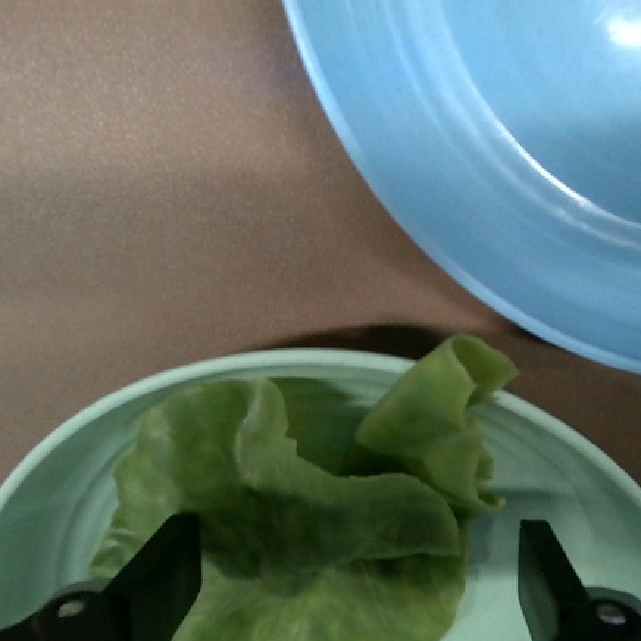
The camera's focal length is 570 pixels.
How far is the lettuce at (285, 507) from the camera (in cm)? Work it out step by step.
Real span ≈ 9.9 cm
Endpoints: (118, 507), (488, 507)
Span in the image = 488 - 118 = 370 px
Depth = focal length * real span / span in the image = 570 * 9.9 / 370 = 15.3 cm
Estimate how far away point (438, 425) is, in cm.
12.8
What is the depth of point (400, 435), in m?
0.132
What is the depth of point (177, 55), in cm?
13.0
